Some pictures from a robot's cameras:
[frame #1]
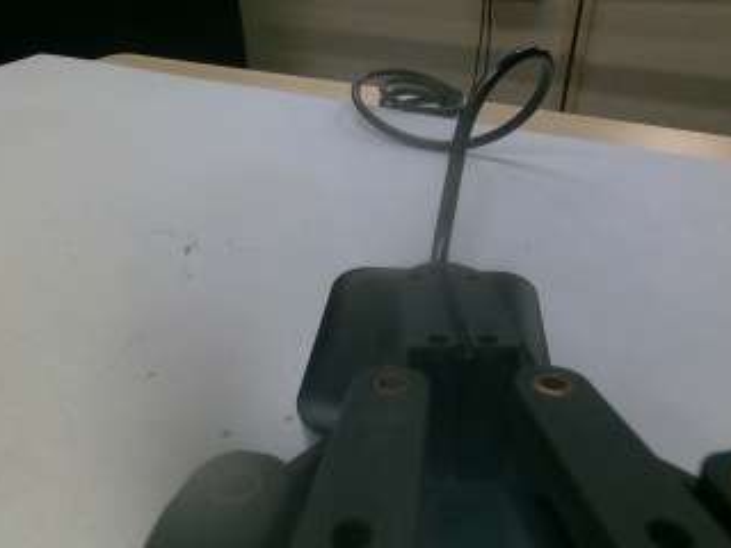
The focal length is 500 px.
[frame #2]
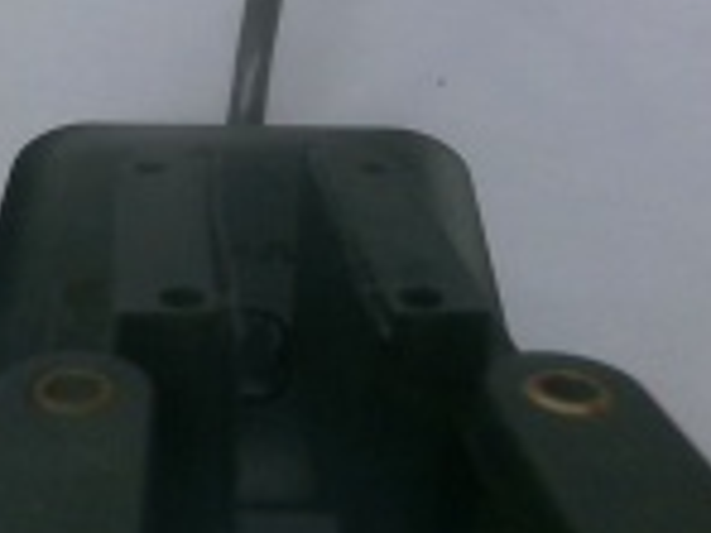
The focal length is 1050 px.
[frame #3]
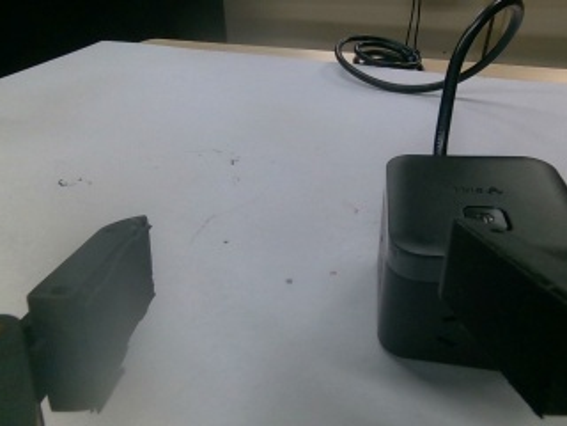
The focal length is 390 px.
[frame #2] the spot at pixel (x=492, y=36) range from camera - 27.1 centimeters
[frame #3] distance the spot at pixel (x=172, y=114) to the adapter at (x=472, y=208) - 29.8 centimeters
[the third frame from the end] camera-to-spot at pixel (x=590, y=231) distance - 25.7 centimeters
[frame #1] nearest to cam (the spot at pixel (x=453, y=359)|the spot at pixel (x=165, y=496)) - the spot at pixel (x=453, y=359)
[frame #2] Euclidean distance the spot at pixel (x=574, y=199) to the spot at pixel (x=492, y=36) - 6.3 centimeters
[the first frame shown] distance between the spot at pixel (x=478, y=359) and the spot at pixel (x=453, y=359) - 0.4 centimeters
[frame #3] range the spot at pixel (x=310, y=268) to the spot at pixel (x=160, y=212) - 10.7 centimeters
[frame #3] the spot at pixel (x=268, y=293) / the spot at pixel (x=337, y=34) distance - 144.6 centimeters
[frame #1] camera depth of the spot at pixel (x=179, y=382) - 19.7 centimeters
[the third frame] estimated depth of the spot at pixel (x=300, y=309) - 17.4 centimeters
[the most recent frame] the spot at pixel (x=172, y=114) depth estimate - 35.9 centimeters
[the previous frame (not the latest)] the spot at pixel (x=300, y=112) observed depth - 24.1 centimeters
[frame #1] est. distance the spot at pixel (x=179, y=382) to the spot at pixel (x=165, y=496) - 4.7 centimeters
